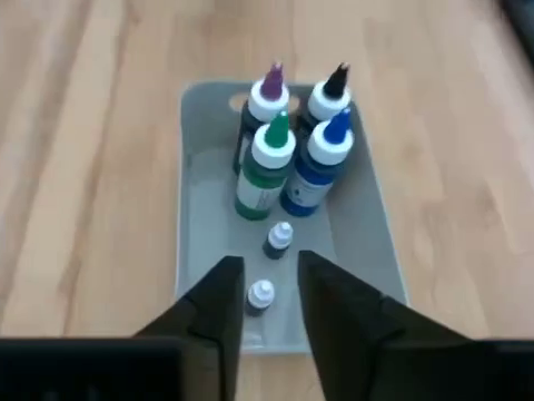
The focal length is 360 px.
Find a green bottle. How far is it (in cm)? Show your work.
Position in the image: (263, 176)
Endpoints: (245, 158), (288, 172)
Apparent size = √((288 - 245)² + (172 - 158)²) = 45 px
Actual size ≈ 3.1 cm
Depth = focal length × actual size / apparent size = 360 × 3.1 / 45 = 24.8 cm
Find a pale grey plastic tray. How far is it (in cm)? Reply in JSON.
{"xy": [344, 232], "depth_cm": 29.1}
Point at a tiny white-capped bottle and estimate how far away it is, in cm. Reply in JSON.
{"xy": [280, 235], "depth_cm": 27.3}
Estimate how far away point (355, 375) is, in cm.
6.6
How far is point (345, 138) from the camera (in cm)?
23.8
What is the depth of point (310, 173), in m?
0.26
